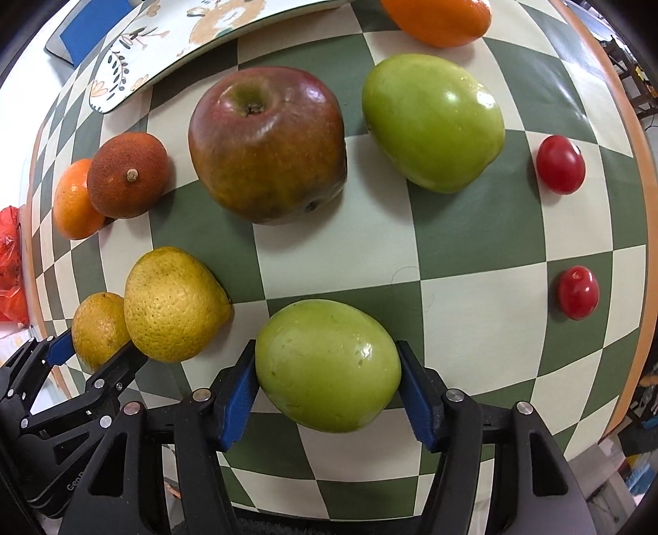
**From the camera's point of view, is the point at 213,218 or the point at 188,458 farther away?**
The point at 213,218.

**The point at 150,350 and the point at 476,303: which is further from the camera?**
The point at 476,303.

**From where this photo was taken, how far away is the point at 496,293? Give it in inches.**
4.3 in.

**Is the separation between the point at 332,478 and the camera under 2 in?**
No.

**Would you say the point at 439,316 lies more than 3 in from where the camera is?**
Yes.

